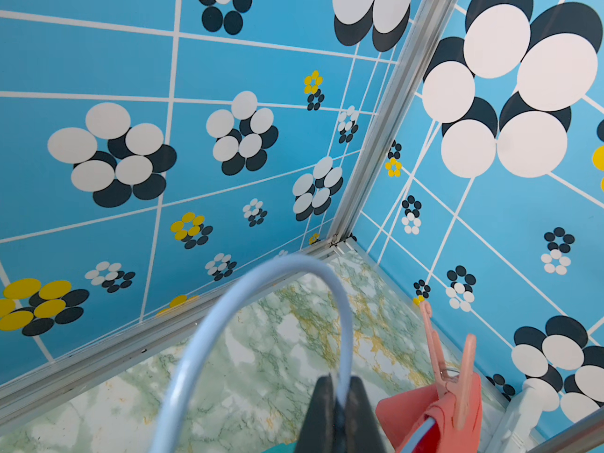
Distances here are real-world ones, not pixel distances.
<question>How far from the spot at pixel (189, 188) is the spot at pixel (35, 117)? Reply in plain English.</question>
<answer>Roughly 16.5 cm in a straight line.</answer>
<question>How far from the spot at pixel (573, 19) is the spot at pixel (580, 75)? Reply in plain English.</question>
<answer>Roughly 6.7 cm in a straight line.</answer>
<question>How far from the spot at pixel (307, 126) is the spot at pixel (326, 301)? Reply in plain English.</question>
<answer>Roughly 29.7 cm in a straight line.</answer>
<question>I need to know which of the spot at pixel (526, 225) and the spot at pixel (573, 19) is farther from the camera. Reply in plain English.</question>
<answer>The spot at pixel (526, 225).</answer>
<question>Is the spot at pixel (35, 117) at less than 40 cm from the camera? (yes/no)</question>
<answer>Yes.</answer>
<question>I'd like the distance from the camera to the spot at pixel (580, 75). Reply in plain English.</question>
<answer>Around 37.0 cm.</answer>
